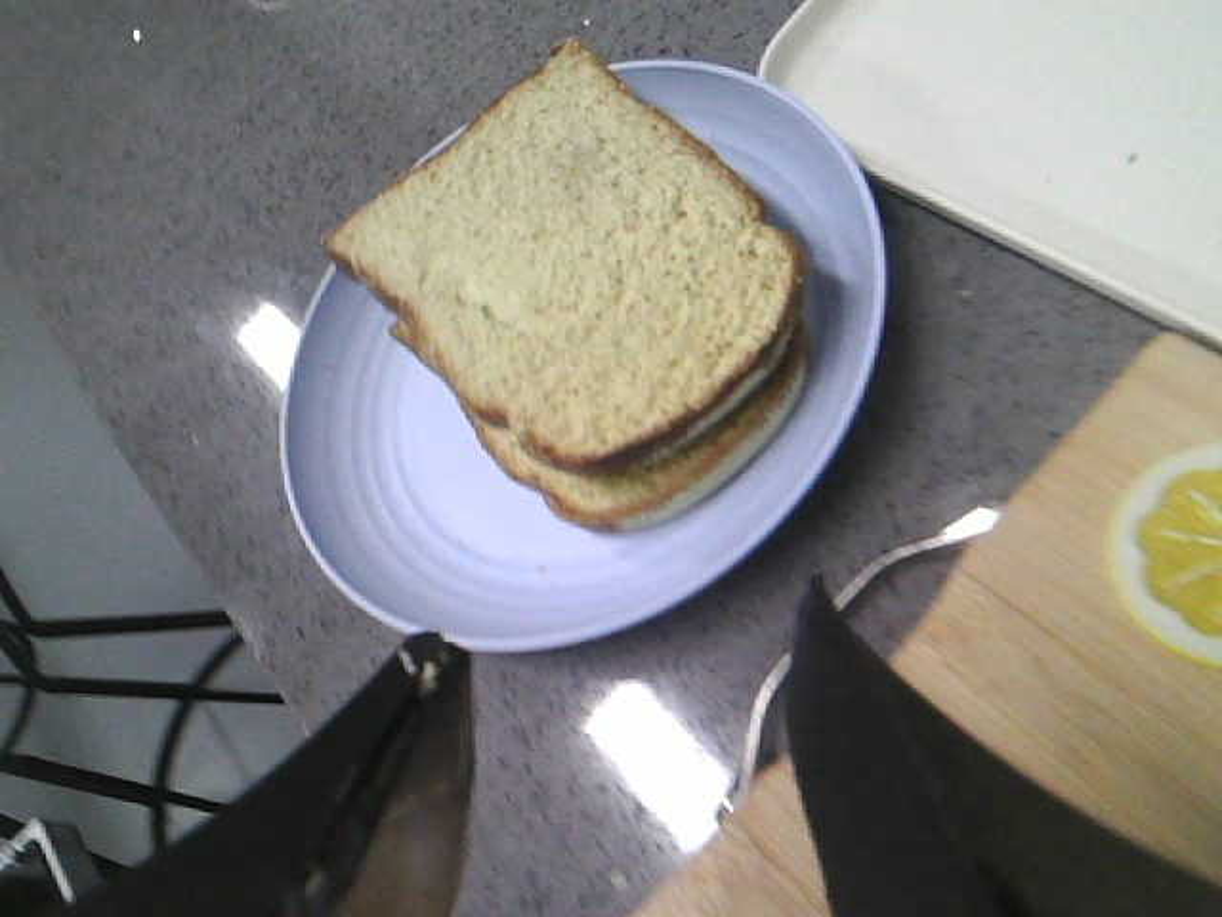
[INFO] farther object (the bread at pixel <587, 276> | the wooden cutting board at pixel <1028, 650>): The bread
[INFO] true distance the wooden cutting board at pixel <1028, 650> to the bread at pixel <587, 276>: 0.157 metres
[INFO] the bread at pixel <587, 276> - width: 0.105 metres
